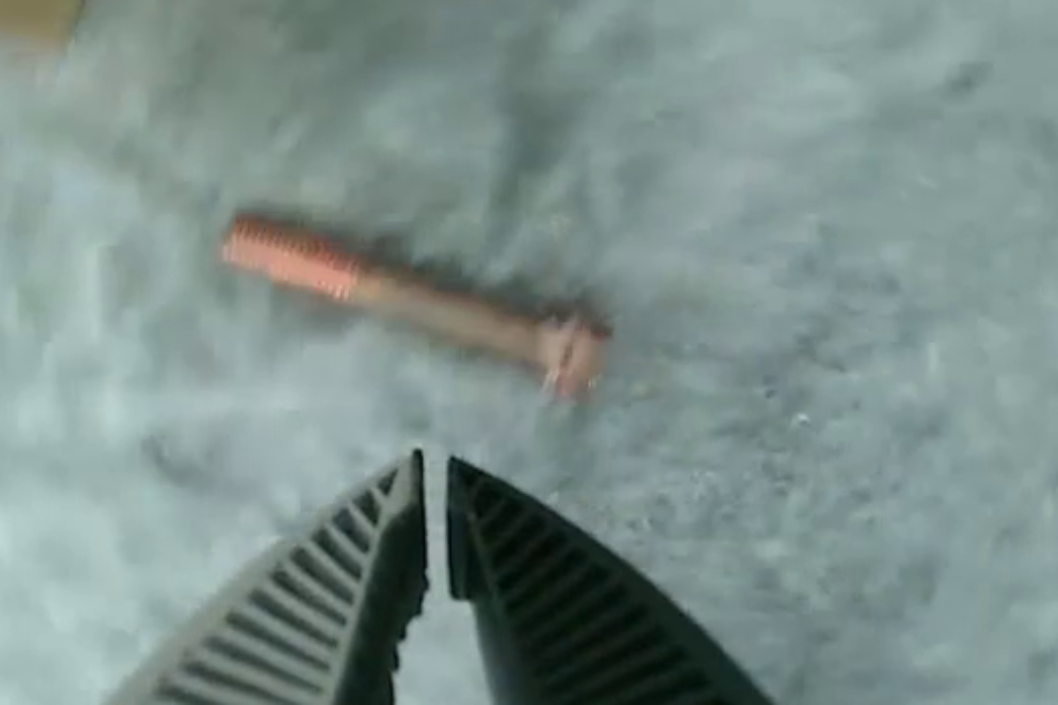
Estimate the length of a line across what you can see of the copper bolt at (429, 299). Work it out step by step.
Real size ≈ 7.2 cm
Endpoints: (233, 222), (600, 367)
Size in the image = √((600 − 233)² + (367 − 222)²) = 395 px
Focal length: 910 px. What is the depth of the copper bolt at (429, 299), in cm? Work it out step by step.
Distance = focal length × real size / size in the image = 910 × 7.2 / 395 = 16.6 cm
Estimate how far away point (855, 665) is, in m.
0.183
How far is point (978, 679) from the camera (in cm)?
18.2
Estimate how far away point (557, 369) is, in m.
0.169
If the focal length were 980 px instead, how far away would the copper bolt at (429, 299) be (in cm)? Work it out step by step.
Distance = focal length × real size / size in the image = 980 × 7.2 / 395 = 17.9 cm
